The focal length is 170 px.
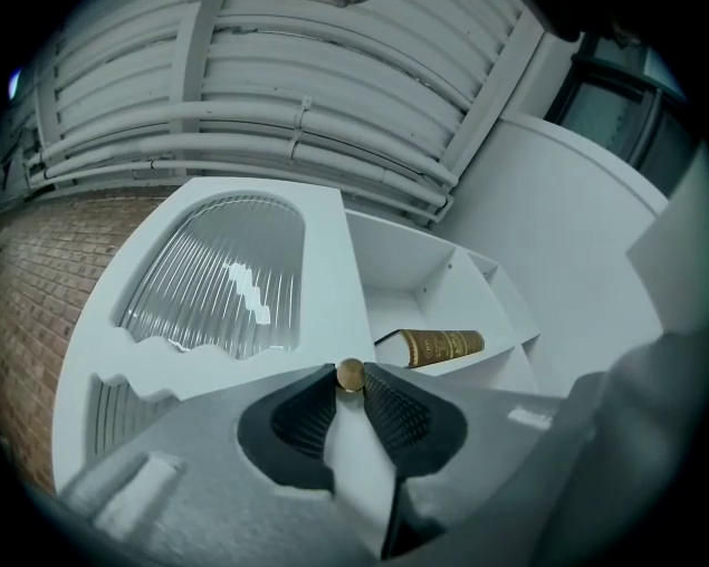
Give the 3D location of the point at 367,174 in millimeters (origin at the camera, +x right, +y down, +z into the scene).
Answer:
(73, -583, 809)

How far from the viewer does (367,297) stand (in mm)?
536

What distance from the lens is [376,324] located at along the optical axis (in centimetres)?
49.1

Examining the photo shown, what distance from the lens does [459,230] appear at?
111.3 cm

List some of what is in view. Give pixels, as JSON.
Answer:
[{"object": "small brass knob", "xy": [351, 375]}]

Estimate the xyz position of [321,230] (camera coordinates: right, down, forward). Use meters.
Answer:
(-0.041, -0.065, 0.198)

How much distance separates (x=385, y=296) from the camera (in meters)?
0.57

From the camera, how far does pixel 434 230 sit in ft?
4.39

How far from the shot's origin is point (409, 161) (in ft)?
2.52

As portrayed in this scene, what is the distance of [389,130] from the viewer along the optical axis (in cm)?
92.5

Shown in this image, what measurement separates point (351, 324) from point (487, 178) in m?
1.40

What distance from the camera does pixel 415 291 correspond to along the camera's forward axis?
2.018 feet

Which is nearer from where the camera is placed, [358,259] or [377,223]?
[377,223]

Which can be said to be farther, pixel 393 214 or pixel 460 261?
pixel 393 214

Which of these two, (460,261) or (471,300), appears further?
(460,261)

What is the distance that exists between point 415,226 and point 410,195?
32.7cm

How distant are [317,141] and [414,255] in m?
1.07

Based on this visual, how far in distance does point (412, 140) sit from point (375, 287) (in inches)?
47.80
